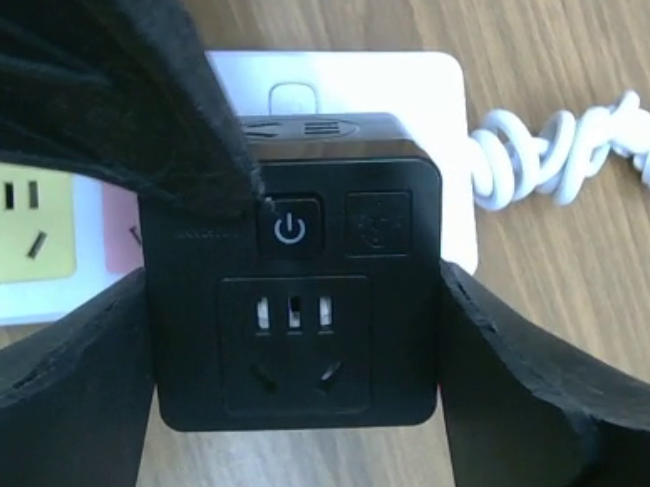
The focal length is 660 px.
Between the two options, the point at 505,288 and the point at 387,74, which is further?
the point at 505,288

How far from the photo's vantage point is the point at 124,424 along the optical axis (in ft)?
0.399

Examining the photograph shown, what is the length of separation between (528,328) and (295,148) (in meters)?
0.055

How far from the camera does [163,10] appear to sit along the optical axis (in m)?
0.082

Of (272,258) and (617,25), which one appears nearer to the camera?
(272,258)

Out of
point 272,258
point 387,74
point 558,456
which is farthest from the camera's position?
point 387,74

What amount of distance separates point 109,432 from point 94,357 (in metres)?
0.016

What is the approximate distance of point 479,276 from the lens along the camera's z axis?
0.835ft

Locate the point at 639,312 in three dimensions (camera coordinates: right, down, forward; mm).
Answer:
(129, 28, 274)

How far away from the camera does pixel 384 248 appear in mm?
129

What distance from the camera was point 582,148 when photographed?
23.3 cm

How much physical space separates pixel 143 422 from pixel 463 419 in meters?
0.062

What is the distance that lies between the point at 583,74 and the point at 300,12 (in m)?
0.121

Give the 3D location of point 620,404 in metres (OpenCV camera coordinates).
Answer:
(0.033, 0.018, 0.075)

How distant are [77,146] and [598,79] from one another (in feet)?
0.761

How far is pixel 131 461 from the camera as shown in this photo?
12.6cm

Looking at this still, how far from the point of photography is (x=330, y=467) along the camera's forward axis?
0.238 metres

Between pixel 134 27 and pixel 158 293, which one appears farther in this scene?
pixel 158 293

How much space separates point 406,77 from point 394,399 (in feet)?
0.386

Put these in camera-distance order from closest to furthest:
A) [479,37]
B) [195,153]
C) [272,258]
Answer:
[195,153], [272,258], [479,37]

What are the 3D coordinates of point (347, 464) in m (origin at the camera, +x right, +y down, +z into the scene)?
(0.008, 0.078, 0.239)

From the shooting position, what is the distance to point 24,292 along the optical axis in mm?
185

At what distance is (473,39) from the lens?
0.256 m
